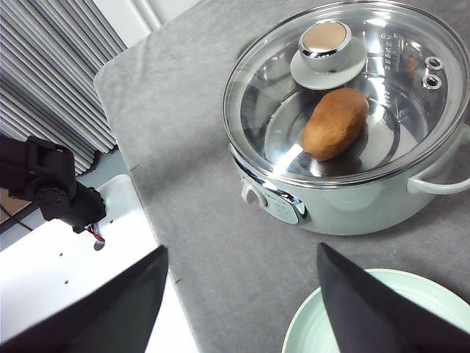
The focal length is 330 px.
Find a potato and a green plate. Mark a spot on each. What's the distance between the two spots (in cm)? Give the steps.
Potato: pixel (336, 121), depth: about 35.8 cm
Green plate: pixel (309, 334), depth: about 34.6 cm
Offset in the image plane: about 22.4 cm
Depth offset = 35.8 - 34.6 = 1.2 cm
Straight-line distance = sqrt(offset in the image plane^2 + depth offset^2) = sqrt(22.4^2 + 1.2^2) = 22.4 cm
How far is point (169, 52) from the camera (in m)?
0.69
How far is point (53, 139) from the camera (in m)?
1.52
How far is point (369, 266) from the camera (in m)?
0.37
